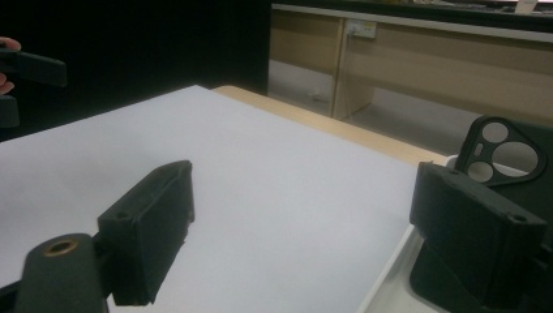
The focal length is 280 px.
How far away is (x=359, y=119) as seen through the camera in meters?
2.06

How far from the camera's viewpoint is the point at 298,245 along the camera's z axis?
0.944 feet

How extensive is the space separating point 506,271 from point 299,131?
439 millimetres

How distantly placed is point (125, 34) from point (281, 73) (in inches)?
69.13

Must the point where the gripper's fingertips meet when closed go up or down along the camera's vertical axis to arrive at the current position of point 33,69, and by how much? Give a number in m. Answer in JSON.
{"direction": "up", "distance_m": 0.093}

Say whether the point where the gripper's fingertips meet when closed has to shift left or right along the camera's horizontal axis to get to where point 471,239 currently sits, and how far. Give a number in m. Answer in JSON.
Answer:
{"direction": "right", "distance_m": 0.039}

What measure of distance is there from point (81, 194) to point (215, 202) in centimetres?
16.7

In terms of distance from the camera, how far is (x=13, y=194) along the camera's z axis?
34.2 centimetres

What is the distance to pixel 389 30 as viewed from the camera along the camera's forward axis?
59.18 inches

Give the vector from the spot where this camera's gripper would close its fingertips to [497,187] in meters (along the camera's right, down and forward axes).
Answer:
(0.166, 0.017, 0.111)

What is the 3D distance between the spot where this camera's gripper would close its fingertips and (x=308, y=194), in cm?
24.6

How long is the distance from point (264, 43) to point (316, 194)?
127.2 centimetres

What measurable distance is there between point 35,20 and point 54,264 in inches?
49.65

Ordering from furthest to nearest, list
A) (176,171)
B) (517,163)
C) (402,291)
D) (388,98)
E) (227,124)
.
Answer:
(388,98), (517,163), (227,124), (402,291), (176,171)

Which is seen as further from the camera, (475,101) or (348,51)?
(348,51)

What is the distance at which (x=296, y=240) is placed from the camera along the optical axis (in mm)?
293

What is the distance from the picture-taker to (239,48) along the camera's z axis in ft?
5.14

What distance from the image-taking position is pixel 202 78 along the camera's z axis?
1596 millimetres

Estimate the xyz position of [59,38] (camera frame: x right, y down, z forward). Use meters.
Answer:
(-0.774, -0.422, 1.002)

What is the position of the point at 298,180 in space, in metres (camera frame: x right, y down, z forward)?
(0.028, 0.031, 0.378)

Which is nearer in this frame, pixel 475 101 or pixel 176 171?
pixel 176 171

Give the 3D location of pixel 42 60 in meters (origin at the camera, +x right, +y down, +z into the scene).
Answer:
(-0.232, -0.095, 0.279)

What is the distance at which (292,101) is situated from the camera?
2.33 meters

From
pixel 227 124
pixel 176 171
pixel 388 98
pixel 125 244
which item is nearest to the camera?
pixel 125 244

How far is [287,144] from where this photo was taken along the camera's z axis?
0.46m

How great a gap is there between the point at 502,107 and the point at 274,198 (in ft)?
4.91

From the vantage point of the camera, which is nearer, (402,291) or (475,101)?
(402,291)
